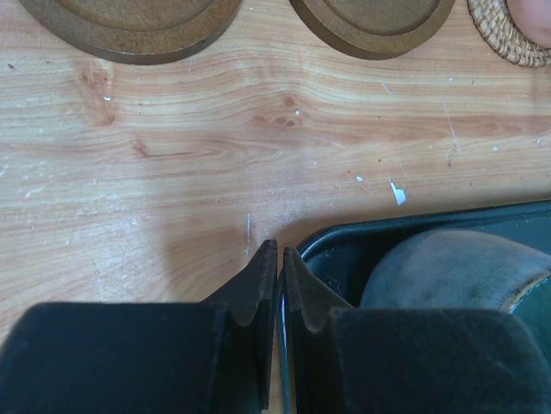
Input: ok so the grey cup at 448,267 and the woven tan coaster at 508,39, which one is further away from the camera in this shot
Output: The woven tan coaster.
Input: ok so point 35,193 and the black tray at 344,246, which one is further away from the camera in this shot
Output: The black tray at 344,246.
Input: ok so point 444,87 and point 250,152, which one is further away from the camera in this shot
Output: Point 444,87.
Input: Distance between the black tray at 344,246 and the woven tan coaster at 508,39 please
In mm, please.
Output: 171 millimeters.
Input: distance camera point 158,229
In mm, please.
Output: 162 millimeters.
Input: What's the camera's distance to point 280,175? In mm, please.
Output: 179 millimeters.
Input: distance the grey cup at 448,267 and point 208,68
In mm, please.
Output: 143 millimeters.
Input: Is point 208,68 nearer than 98 millimeters to the camera or not?
Output: No.
